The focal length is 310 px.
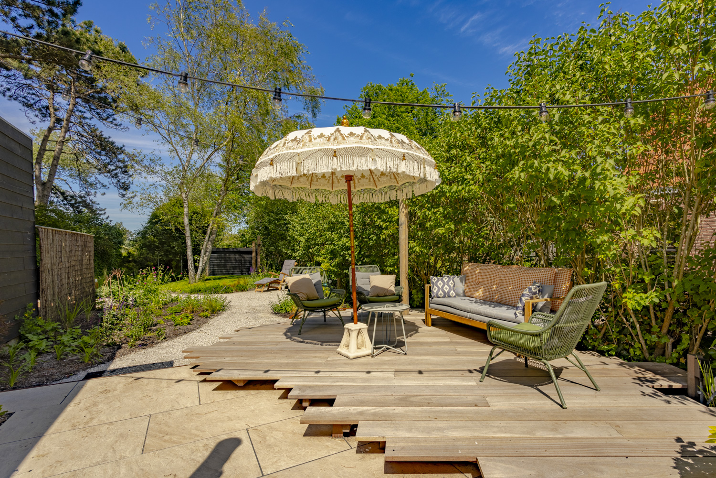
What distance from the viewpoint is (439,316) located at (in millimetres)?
5129

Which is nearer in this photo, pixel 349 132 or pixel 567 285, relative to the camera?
pixel 349 132

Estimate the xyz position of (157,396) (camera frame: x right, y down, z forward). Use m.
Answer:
(-2.00, 1.57, 3.08)

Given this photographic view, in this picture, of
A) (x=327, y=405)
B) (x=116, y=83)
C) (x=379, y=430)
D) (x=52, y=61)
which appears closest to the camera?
(x=379, y=430)

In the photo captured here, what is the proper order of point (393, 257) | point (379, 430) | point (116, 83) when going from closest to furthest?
point (379, 430) → point (393, 257) → point (116, 83)

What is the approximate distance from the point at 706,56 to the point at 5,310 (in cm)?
860

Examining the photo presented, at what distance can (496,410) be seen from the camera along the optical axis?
7.73 ft

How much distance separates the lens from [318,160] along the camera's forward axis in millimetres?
2744

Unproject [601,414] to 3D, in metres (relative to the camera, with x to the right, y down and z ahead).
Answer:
(1.82, 1.31, 2.30)

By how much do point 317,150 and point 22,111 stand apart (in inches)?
569

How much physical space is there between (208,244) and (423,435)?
1373cm

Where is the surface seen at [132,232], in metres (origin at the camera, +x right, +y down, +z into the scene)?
(-11.63, -0.36, 15.95)

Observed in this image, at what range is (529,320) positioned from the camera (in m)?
3.49

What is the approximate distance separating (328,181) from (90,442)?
138 inches

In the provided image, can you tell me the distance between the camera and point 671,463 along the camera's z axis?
5.92 feet

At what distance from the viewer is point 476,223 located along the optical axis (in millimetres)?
5848

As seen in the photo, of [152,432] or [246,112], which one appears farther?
[246,112]

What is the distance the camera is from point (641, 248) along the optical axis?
3.38 meters

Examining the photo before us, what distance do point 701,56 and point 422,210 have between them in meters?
3.81

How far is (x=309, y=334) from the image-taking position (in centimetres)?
462

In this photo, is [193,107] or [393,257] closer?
[393,257]

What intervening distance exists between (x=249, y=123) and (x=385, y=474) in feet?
45.0

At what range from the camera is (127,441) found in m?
2.32
